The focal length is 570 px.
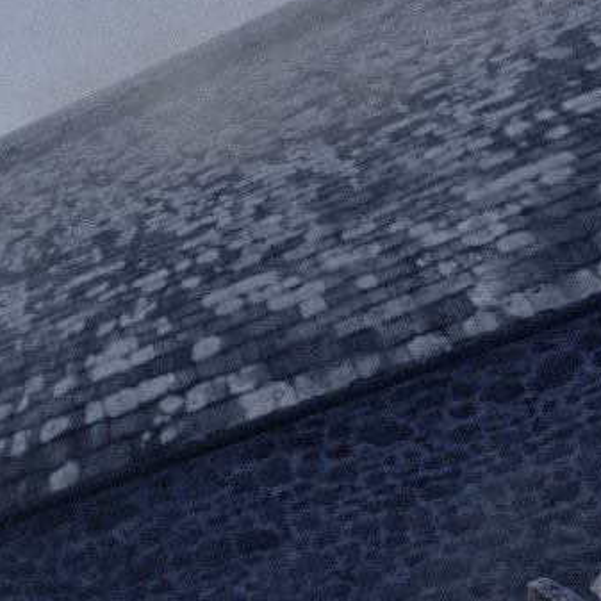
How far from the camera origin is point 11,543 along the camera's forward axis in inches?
226

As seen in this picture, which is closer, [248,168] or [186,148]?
[248,168]

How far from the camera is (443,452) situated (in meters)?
5.68

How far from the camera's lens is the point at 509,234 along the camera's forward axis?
606 cm

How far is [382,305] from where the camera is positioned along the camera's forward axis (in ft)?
19.4

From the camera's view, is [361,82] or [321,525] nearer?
[321,525]

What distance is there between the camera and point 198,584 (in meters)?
5.78

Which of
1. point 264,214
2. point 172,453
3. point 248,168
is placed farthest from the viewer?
point 248,168

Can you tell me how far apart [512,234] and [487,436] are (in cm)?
200

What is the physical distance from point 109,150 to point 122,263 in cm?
359

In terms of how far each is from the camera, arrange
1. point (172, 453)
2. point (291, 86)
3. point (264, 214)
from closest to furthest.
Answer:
1. point (172, 453)
2. point (264, 214)
3. point (291, 86)

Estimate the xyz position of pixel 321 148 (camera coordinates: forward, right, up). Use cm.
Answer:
(816, 26, 218)

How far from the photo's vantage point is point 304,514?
5723 millimetres

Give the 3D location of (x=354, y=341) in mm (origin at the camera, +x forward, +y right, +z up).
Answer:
(5725, 485, -387)

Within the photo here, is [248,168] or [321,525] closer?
[321,525]

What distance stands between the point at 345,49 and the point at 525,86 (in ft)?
11.8

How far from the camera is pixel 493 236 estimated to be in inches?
240

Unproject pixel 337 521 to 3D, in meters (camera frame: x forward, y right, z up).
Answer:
(5.73, 0.32, -2.12)

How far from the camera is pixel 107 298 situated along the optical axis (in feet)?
23.7

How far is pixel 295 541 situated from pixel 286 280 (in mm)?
2696

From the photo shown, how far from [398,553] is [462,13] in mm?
8176

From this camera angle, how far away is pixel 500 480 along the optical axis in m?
5.70

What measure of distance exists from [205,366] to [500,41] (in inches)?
252
